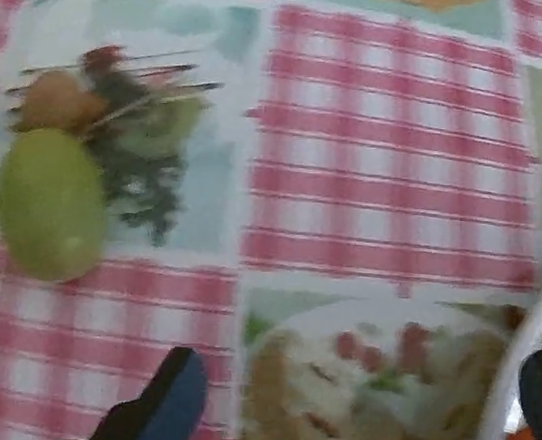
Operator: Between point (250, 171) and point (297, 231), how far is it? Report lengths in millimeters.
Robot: approximately 29 mm
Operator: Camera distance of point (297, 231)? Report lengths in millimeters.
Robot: approximately 183 mm
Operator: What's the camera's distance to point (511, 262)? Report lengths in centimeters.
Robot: approximately 18.7 cm
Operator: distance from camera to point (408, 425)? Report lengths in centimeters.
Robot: approximately 16.5 cm
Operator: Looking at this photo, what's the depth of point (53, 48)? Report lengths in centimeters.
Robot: approximately 19.8 cm
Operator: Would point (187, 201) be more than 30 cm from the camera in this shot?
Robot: no
